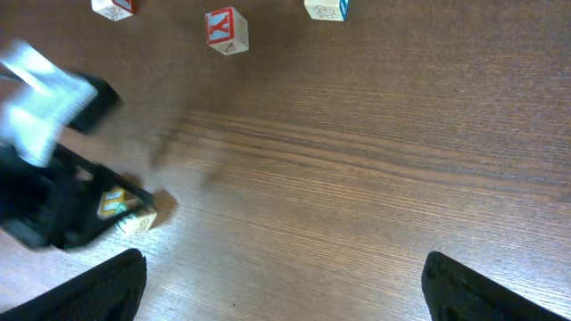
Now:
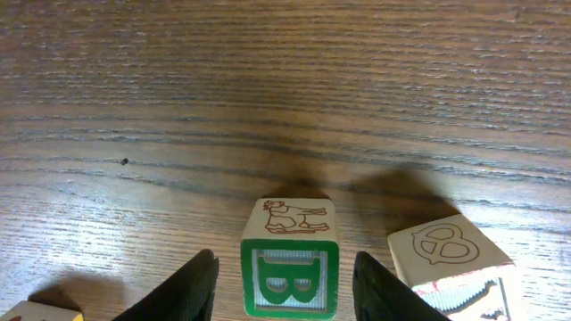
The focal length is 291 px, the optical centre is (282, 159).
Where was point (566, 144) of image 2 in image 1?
[281, 130]
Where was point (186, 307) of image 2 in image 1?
on the gripper
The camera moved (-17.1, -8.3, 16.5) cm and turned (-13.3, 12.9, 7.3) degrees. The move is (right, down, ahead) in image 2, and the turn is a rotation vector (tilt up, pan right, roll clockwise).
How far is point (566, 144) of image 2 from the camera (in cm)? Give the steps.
Same point in image 1: (281, 130)
Lens distortion: small
Corrected for the turn = (281, 130) rotated by (13.3, -12.9, -7.3) degrees = (204, 62)
Disparity in x = 204 - 566 = -362 px
Pixels from centre = 204 - 282 = -78 px
Depth = (focal length * move right - pixels from centre * move ahead) / disparity = (291 * (-17.1) - (-78) * 16.5) / (-362) = (-4976.1 - (-1287)) / (-362) = -3689.1 / (-362) = 10.2 cm
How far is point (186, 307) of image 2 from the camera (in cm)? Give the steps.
Same point in image 1: it moves with the camera, so can't triangulate
Depth by eye ~ 6.8 cm
